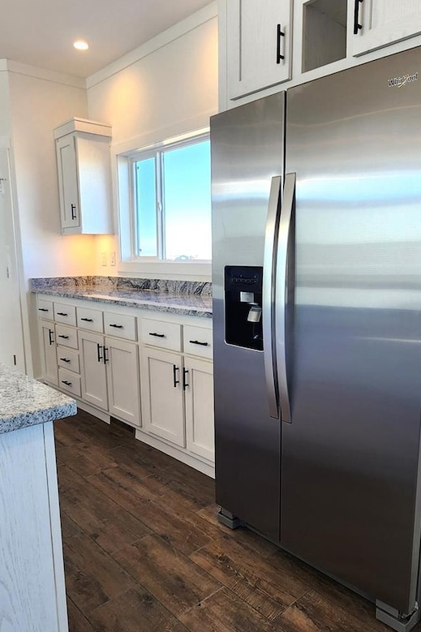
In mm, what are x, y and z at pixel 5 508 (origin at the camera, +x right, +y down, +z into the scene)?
(-439, 412, 982)

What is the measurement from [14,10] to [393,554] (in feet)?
11.9

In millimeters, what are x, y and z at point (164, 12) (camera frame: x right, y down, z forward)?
(-297, -1952, 3024)

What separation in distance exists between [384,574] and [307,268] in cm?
106

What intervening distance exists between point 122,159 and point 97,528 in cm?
299

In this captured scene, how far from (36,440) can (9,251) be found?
345 centimetres

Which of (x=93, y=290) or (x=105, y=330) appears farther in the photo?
(x=93, y=290)

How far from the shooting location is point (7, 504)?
98cm

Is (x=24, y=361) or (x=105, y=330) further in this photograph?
(x=24, y=361)

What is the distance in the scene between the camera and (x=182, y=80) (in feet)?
10.6

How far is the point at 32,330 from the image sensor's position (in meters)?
4.17

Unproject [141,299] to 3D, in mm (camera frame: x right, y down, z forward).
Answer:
(-444, -103, 2982)

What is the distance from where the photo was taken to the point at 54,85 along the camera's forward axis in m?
4.09

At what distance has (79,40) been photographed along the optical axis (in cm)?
342

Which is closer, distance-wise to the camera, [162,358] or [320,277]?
[320,277]

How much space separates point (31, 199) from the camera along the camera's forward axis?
4.06m

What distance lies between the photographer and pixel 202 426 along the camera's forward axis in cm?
248

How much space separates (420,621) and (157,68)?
359cm

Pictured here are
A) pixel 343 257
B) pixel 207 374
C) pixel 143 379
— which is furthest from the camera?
pixel 143 379

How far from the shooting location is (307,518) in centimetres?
171

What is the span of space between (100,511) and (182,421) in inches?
25.0

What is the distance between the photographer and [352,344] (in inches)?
58.7

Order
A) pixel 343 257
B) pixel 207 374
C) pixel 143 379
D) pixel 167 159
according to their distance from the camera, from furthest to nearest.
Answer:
pixel 167 159
pixel 143 379
pixel 207 374
pixel 343 257
